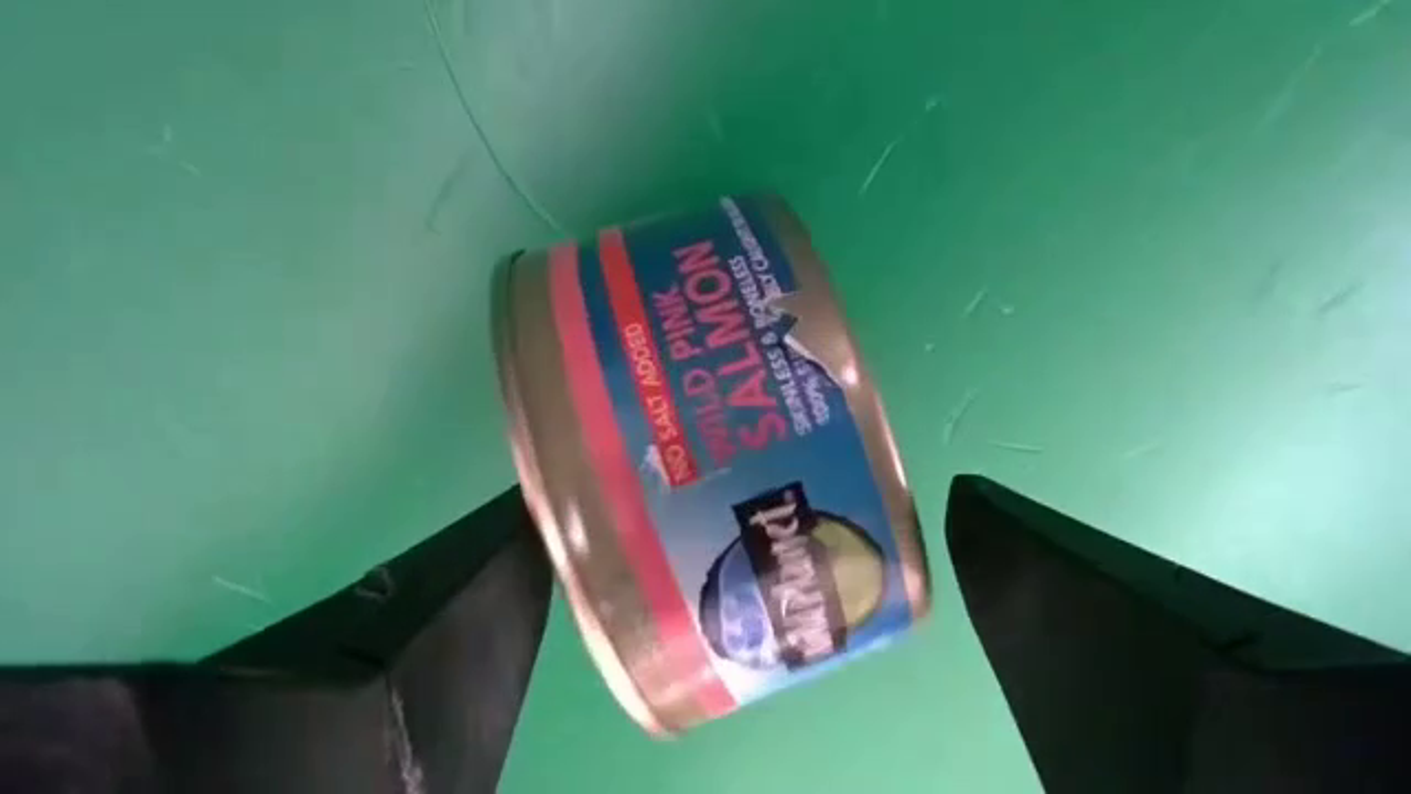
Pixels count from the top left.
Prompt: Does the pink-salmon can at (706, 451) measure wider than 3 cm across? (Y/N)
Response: Y

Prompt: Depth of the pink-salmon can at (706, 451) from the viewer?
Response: about 8.7 cm

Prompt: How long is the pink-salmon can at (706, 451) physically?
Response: about 6.6 cm

